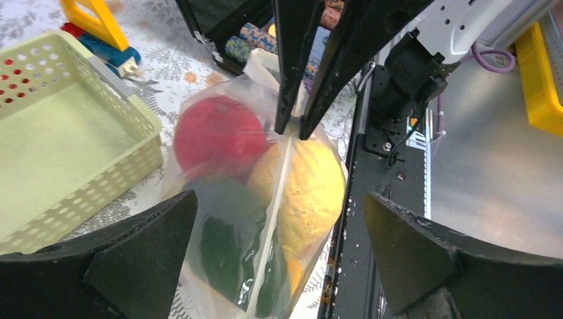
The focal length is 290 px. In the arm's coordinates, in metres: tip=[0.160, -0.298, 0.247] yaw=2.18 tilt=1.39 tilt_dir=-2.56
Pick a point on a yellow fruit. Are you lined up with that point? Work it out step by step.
Yellow fruit: pixel (313, 191)
Spot straight below the gripper: (275, 206)
Gap right in the image ≈ 0.026 m
Gap up in the image ≈ 0.016 m
Image right, in the arm's axes = (cos(yaw), sin(yaw)) = (cos(2.18), sin(2.18)) = (-0.572, 0.820)
Image up, in the arm's axes = (-sin(yaw), cos(yaw)) = (-0.820, -0.572)
Move = gap right × image right + gap up × image up = 0.026 × (-0.572, 0.820) + 0.016 × (-0.820, -0.572) = (-0.028, 0.012) m
Target = tip + move = (0.160, -0.298) + (-0.028, 0.012) = (0.132, -0.286) m
Length of the move = √((-0.028)² + 0.012²) = 0.030 m
Lined up (within 0.02 m)? 0.030 ≥ 0.02, so no
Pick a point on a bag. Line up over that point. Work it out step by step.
Bag: pixel (264, 176)
Spot straight below the gripper: (275, 206)
Gap right in the image ≈ -0.007 m
Gap up in the image ≈ 0.018 m
Image right, in the arm's axes = (cos(yaw), sin(yaw)) = (cos(2.18), sin(2.18)) = (-0.572, 0.820)
Image up, in the arm's axes = (-sin(yaw), cos(yaw)) = (-0.820, -0.572)
Move = gap right × image right + gap up × image up = -0.007 × (-0.572, 0.820) + 0.018 × (-0.820, -0.572) = (-0.011, -0.016) m
Target = tip + move = (0.160, -0.298) + (-0.011, -0.016) = (0.149, -0.314) m
Length of the move = √((-0.011)² + (-0.016)²) = 0.019 m
Lined up before the move (within 0.02 m)? 0.019 < 0.02, so yes
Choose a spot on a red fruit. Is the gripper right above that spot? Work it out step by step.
Red fruit: pixel (220, 136)
Spot straight below the gripper: (275, 206)
Gap right in the image ≈ -0.035 m
Gap up in the image ≈ 0.049 m
Image right, in the arm's axes = (cos(yaw), sin(yaw)) = (cos(2.18), sin(2.18)) = (-0.572, 0.820)
Image up, in the arm's axes = (-sin(yaw), cos(yaw)) = (-0.820, -0.572)
Move = gap right × image right + gap up × image up = -0.035 × (-0.572, 0.820) + 0.049 × (-0.820, -0.572) = (-0.020, -0.057) m
Target = tip + move = (0.160, -0.298) + (-0.020, -0.057) = (0.140, -0.355) m
Length of the move = √((-0.020)² + (-0.057)²) = 0.060 m
Lined up (within 0.02 m)? 0.060 ≥ 0.02, so no
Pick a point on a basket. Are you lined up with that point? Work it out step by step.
Basket: pixel (81, 152)
Spot straight below the gripper: (275, 206)
Gap right in the image ≈ -0.231 m
Gap up in the image ≈ 0.138 m
Image right, in the arm's axes = (cos(yaw), sin(yaw)) = (cos(2.18), sin(2.18)) = (-0.572, 0.820)
Image up, in the arm's axes = (-sin(yaw), cos(yaw)) = (-0.820, -0.572)
Move = gap right × image right + gap up × image up = -0.231 × (-0.572, 0.820) + 0.138 × (-0.820, -0.572) = (0.019, -0.268) m
Target = tip + move = (0.160, -0.298) + (0.019, -0.268) = (0.179, -0.566) m
Length of the move = √(0.019² + (-0.268)²) = 0.269 m
Lined up (within 0.02 m)? 0.269 ≥ 0.02, so no
